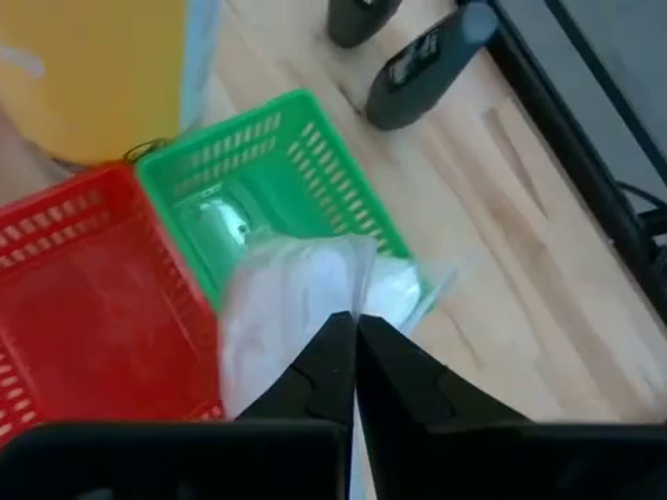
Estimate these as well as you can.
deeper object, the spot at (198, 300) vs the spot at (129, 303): The spot at (129, 303).
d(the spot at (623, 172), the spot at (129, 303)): 16.2 inches.
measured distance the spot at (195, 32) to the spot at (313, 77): 7.1 inches.
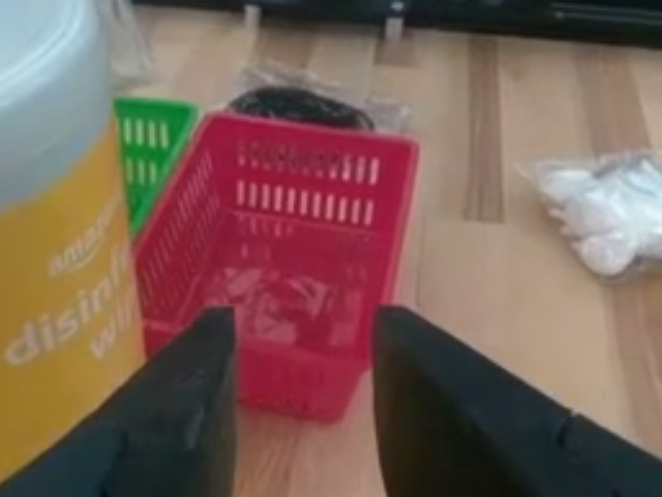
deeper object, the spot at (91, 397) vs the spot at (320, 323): The spot at (320, 323).
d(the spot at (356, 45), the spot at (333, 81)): 2.2 inches.
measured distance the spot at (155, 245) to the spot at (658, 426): 9.3 inches.
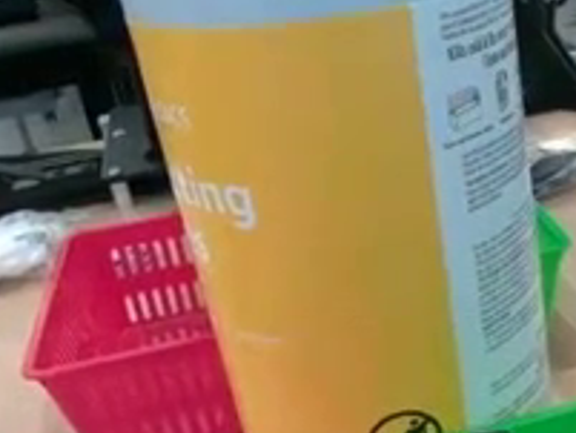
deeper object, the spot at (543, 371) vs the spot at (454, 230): The spot at (543, 371).
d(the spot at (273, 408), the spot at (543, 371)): 3.6 inches.
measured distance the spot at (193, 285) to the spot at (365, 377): 10.0 inches.
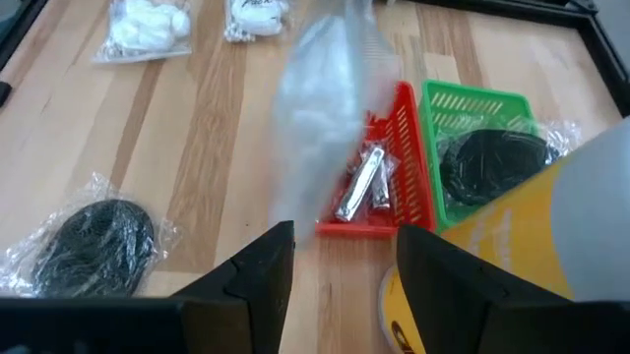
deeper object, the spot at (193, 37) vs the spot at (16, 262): The spot at (193, 37).
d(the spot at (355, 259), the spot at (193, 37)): 12.1 inches.
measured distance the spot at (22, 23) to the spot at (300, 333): 16.9 inches.
